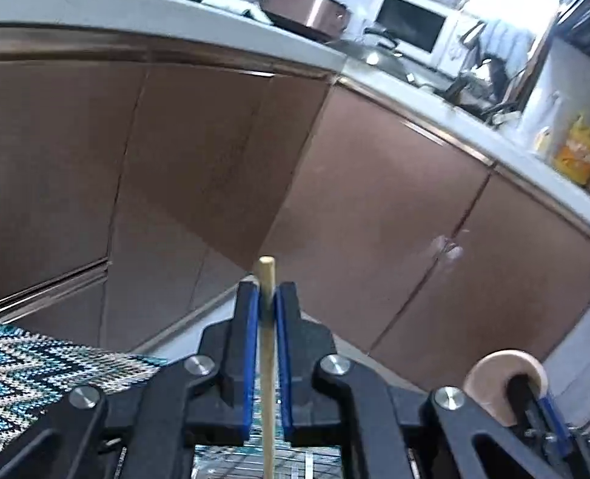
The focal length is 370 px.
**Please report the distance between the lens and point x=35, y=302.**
41.3 cm

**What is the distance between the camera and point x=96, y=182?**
41.2 cm

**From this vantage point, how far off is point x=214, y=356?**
9.0 cm

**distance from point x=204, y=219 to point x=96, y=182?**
31.5 cm

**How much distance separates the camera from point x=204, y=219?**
71.8 cm

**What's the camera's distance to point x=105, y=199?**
44.3 cm

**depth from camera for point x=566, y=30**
86.7 cm

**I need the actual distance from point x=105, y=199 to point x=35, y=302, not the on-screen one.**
18.0 cm

